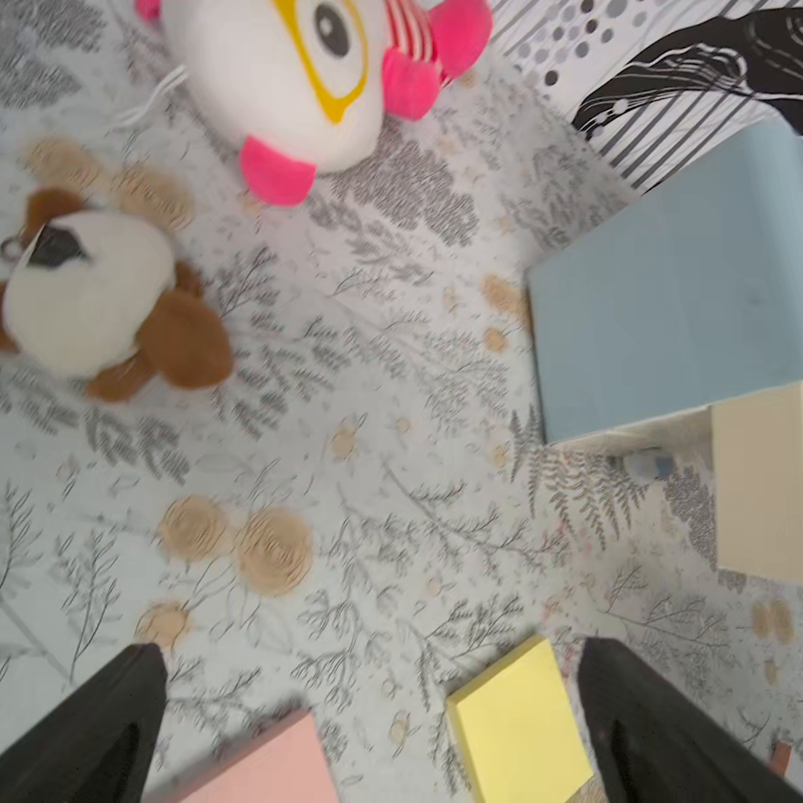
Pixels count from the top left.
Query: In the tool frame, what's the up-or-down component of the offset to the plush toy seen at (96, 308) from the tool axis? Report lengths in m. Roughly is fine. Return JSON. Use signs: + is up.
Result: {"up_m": 0.04}
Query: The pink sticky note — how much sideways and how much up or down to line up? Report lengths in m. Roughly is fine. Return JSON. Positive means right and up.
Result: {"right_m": -0.04, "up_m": -0.13}
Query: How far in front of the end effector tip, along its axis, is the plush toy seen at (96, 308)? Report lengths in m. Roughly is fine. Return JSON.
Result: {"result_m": 0.12}
